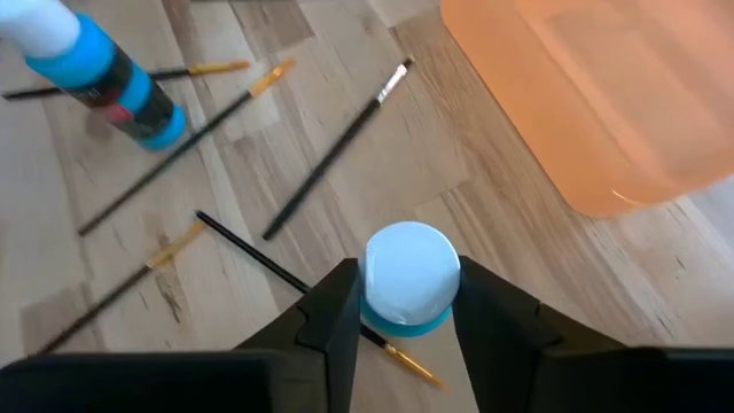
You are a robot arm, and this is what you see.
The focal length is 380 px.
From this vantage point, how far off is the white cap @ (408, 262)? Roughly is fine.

9 centimetres

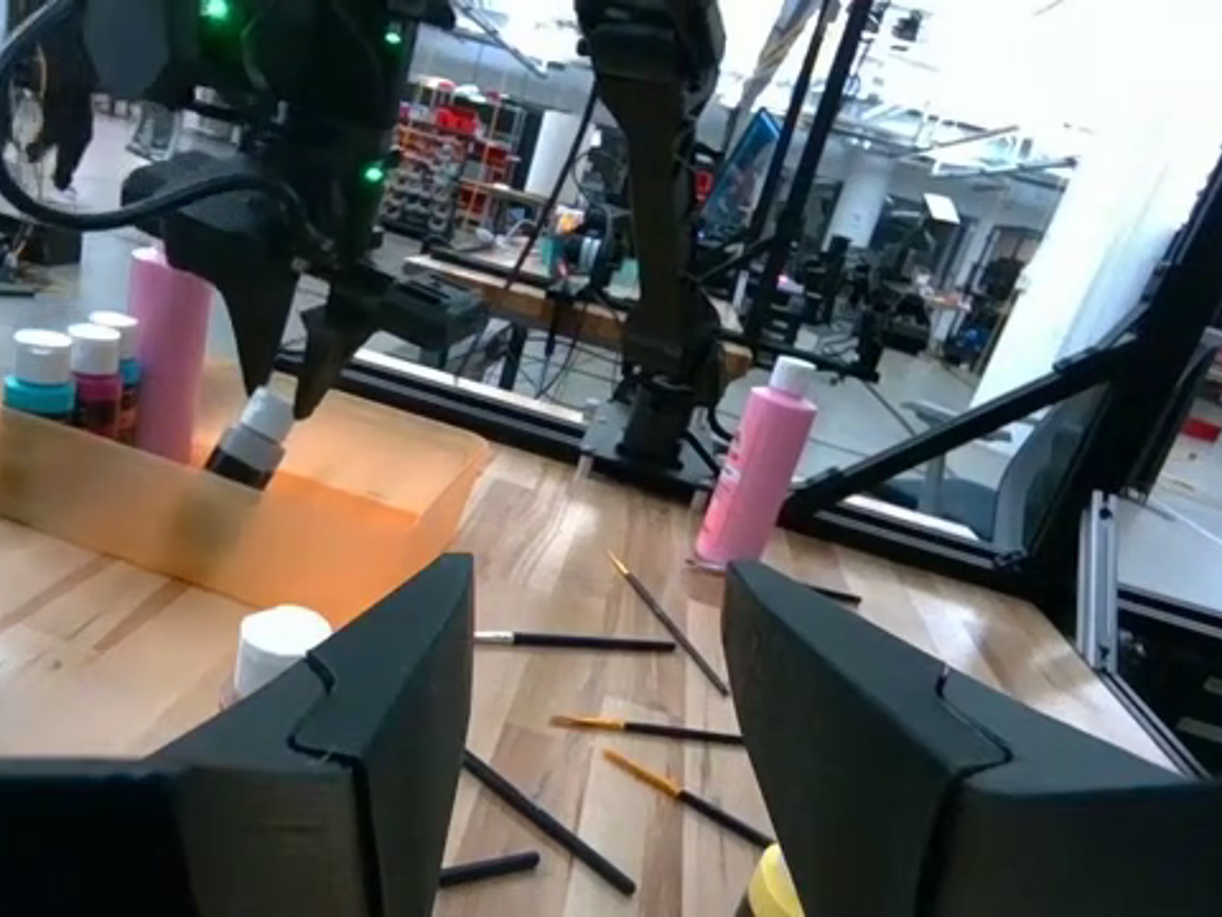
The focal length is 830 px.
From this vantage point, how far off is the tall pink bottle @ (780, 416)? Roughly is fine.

58 centimetres

